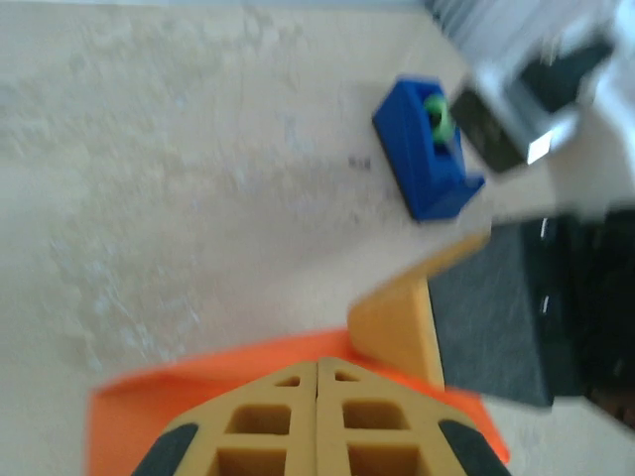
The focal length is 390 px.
Query: Compute the depth of point (159, 209) in camera coordinates.
Result: 322 millimetres
Query: Point (145, 31) or point (596, 150): which one is nearer the camera?
Result: point (596, 150)
Query: Would point (132, 163) be farther from the viewpoint than point (108, 343)? Answer yes or no.
Result: yes
Query: I'm wondering how far point (573, 101) is from point (108, 343).
Result: 290 millimetres
Query: When you look at this picture and think about how far things are from the camera, which would you say is nearer, point (573, 101) or point (384, 207)?
Result: point (573, 101)
